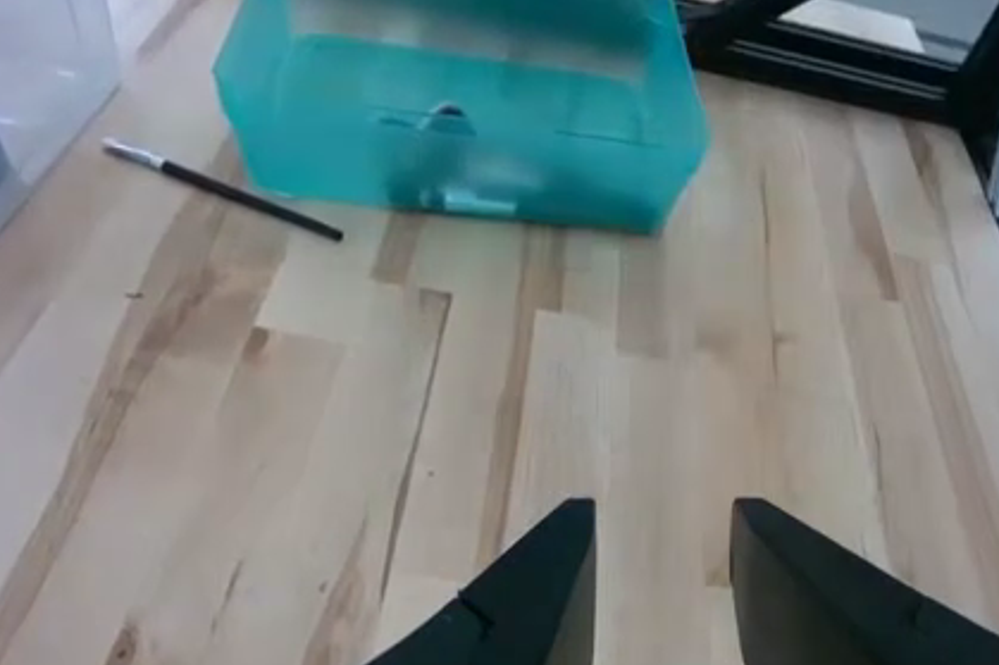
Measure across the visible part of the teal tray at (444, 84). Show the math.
True span ≈ 25.2 cm
Edge pixels: (218, 60), (700, 107)
Span in pixels = √((700 − 218)² + (107 − 60)²) = 484 px
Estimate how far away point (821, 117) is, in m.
0.587
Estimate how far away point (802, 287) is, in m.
0.464
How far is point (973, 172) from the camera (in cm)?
58.8
